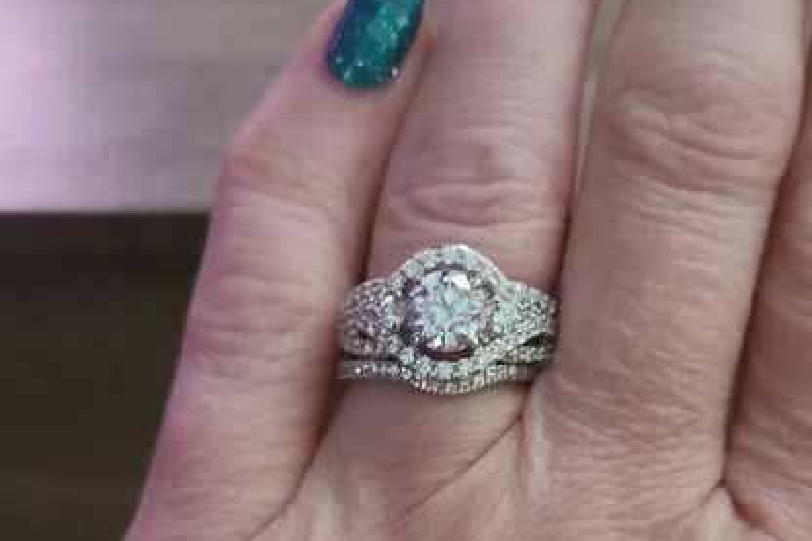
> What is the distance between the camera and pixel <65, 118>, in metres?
0.197 metres
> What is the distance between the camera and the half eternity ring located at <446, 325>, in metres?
0.160 metres
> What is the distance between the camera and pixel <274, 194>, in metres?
0.175 metres
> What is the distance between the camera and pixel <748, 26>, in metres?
0.166 metres
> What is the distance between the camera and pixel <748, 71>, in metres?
0.166 metres
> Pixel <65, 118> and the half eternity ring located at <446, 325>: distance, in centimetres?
6.0 centimetres
